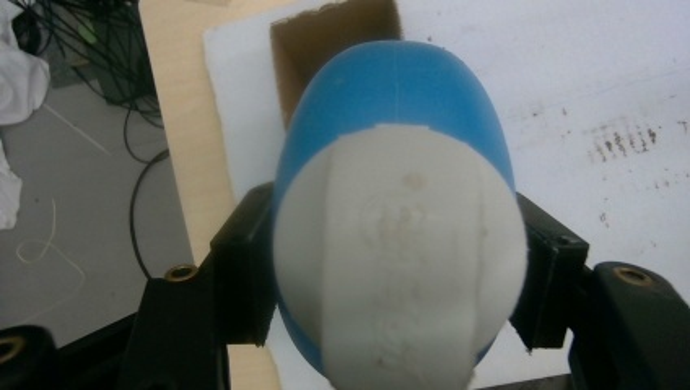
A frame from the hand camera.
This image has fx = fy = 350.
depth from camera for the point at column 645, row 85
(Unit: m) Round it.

0.38 meters

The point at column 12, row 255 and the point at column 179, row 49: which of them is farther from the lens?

The point at column 12, row 255

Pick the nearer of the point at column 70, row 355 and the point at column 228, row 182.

The point at column 70, row 355

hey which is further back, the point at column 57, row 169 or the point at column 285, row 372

The point at column 57, row 169

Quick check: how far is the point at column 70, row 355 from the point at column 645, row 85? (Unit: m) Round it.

0.52 meters

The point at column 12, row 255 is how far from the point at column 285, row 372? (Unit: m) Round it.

1.49 meters

